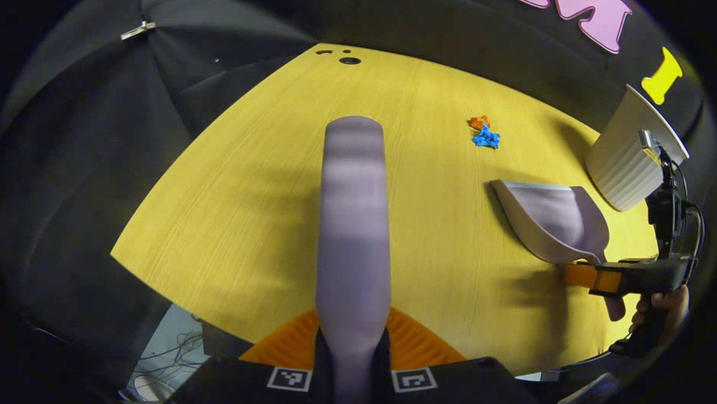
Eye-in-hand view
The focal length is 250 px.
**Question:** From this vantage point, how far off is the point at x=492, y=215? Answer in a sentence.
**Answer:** In camera coordinates, the point at x=492, y=215 has a depth of 28.9 cm.

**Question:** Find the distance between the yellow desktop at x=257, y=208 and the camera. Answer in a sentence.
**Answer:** The yellow desktop at x=257, y=208 appears at a camera distance of 25.7 cm.

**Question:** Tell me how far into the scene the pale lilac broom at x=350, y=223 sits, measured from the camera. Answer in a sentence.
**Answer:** The camera is separated from the pale lilac broom at x=350, y=223 by 11.6 cm.

